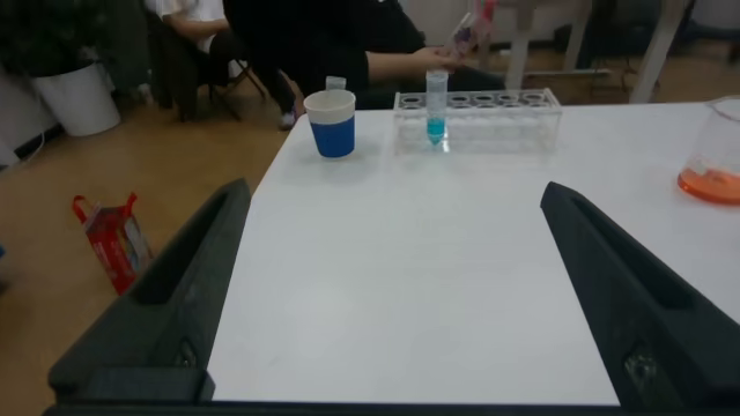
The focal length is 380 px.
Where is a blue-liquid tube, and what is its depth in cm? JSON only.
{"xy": [437, 76], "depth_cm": 52.3}
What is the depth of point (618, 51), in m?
2.83
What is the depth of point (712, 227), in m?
0.42
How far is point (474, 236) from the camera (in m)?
0.44
